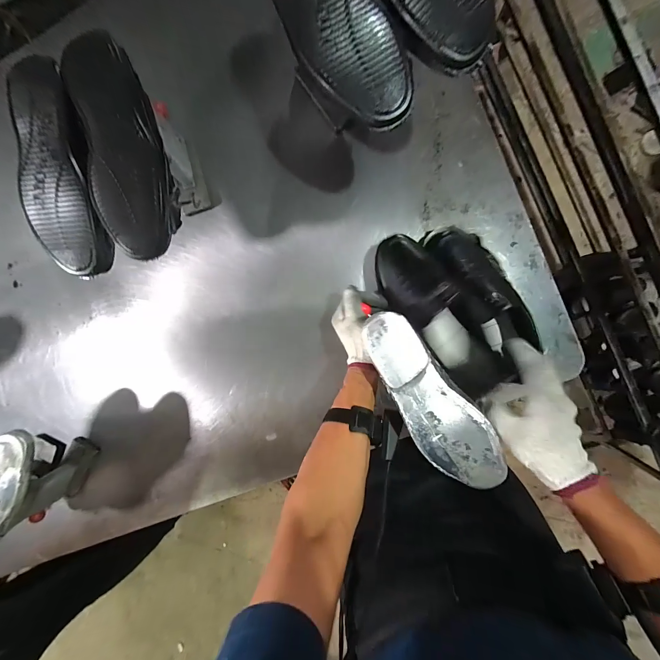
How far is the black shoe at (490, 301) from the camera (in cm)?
46.9
